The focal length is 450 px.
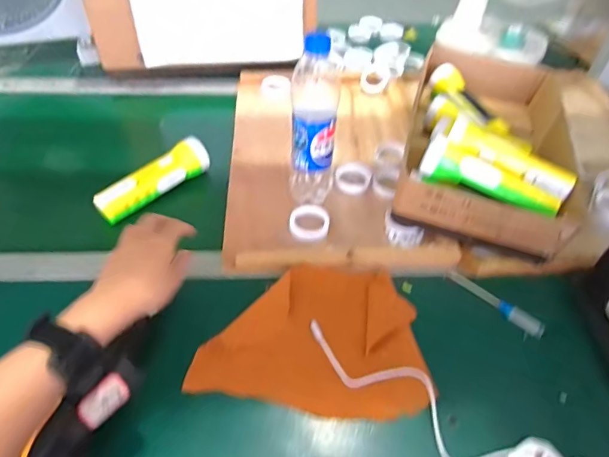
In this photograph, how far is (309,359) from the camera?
1.592 feet

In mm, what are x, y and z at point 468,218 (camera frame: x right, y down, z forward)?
(198, -13, 538)

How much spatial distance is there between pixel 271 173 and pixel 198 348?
0.29 m

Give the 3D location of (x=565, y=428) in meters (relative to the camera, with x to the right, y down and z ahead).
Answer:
(0.269, 0.207, 0.460)

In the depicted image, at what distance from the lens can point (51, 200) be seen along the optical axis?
3.693ft

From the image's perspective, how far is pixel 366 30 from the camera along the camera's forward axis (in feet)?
3.50

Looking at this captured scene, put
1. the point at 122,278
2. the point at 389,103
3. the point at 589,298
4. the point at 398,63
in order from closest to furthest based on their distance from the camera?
1. the point at 122,278
2. the point at 589,298
3. the point at 389,103
4. the point at 398,63

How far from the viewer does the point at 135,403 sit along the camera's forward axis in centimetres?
43.8

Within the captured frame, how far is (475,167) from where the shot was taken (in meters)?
0.54

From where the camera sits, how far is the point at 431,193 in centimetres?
53.3

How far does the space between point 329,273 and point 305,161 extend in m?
0.15

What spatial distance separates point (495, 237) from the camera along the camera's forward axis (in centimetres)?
54.2

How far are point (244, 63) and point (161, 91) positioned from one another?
0.17 m

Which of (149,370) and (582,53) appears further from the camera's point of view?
(582,53)

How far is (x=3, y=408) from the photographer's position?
0.29 meters

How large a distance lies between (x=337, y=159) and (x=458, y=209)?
0.826 feet

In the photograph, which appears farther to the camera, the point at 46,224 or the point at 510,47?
the point at 46,224

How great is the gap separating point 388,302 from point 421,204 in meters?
0.13

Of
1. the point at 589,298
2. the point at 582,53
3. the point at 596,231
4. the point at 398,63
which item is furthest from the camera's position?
the point at 582,53

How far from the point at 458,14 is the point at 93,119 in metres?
0.86

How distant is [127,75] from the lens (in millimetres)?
868

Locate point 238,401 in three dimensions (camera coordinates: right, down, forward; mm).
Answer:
(-68, 179, 460)

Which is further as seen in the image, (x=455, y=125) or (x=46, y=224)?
(x=46, y=224)
